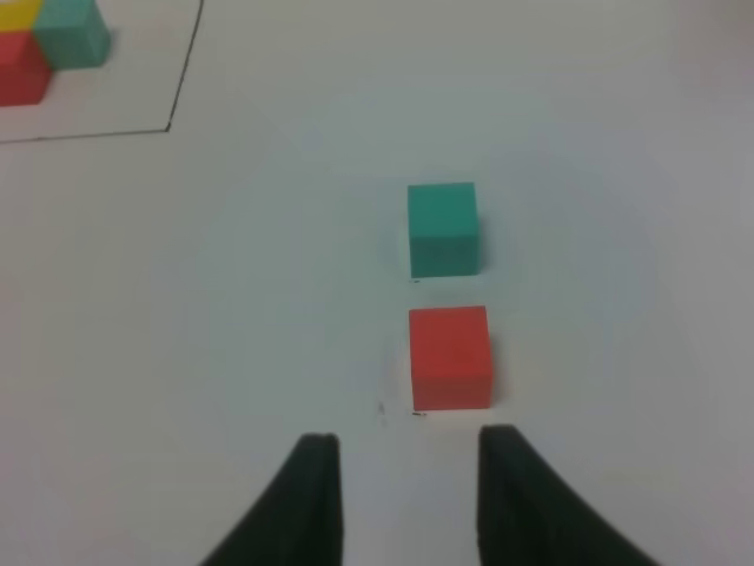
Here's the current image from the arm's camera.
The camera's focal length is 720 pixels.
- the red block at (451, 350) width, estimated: 3.9 centimeters
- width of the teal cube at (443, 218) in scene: 3.8 centimeters
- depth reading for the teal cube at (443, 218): 40.2 centimeters
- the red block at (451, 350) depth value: 35.4 centimeters
